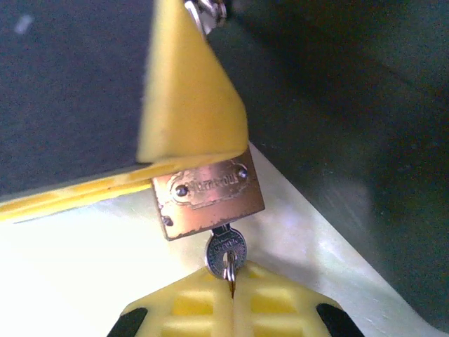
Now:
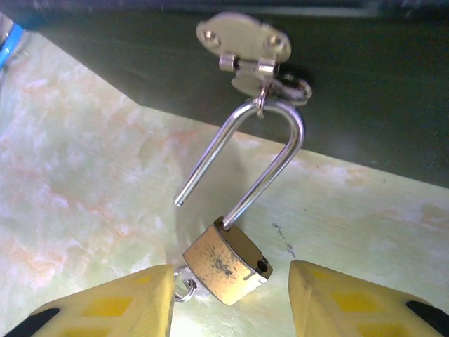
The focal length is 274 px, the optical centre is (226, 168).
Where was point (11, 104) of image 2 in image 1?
out of view
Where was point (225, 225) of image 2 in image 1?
moved
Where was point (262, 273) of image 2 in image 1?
moved
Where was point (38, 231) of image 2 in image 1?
out of view
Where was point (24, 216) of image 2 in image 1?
out of view
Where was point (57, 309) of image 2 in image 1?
on the gripper
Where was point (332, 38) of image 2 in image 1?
on the gripper
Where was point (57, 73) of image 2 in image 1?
out of view
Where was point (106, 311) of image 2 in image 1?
on the gripper
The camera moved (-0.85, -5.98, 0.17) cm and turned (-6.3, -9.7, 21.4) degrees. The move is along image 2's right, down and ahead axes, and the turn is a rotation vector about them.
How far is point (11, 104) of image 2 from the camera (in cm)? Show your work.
Same point in image 1: out of view, so can't triangulate
Estimated depth ≈ 24.7 cm
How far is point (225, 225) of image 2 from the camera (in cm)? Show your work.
Same point in image 1: it moved, so can't triangulate
Estimated depth ≈ 10.6 cm
